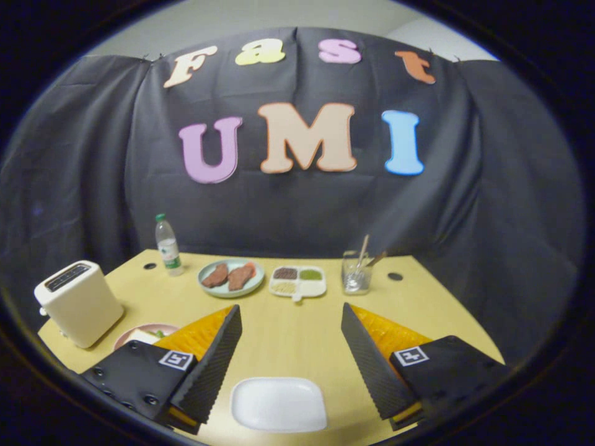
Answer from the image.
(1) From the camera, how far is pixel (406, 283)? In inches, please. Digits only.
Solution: 20.6
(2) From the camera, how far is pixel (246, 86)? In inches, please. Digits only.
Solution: 23.4
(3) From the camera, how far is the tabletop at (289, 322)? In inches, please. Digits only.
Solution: 16.0
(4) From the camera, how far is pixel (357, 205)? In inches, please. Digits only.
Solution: 27.9
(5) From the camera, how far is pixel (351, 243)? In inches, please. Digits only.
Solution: 29.8
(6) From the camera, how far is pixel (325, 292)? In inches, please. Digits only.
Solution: 20.4
